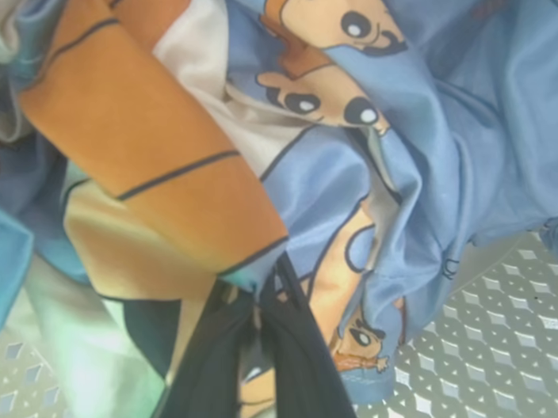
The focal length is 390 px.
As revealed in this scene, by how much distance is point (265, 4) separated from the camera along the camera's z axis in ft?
0.351

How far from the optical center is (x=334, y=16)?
0.107m

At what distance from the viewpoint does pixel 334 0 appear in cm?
10.7

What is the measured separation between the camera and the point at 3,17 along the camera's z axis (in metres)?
0.086

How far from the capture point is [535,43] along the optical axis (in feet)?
0.376
